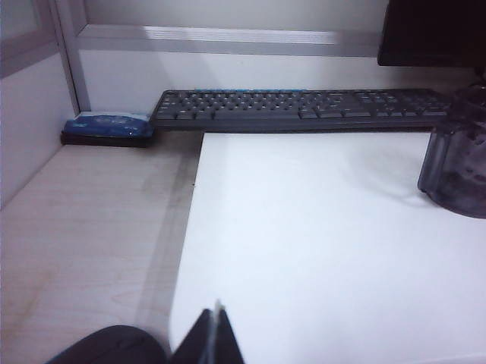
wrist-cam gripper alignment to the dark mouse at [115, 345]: Left 7.7 cm / down 11.8 cm
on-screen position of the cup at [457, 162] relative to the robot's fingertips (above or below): Above
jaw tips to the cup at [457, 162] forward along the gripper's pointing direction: 20.9 cm
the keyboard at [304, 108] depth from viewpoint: 47.2 cm
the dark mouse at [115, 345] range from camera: 22.0 cm
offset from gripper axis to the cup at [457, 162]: Right 18.8 cm / down 5.1 cm
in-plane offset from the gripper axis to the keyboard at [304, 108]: Right 8.0 cm / down 6.1 cm
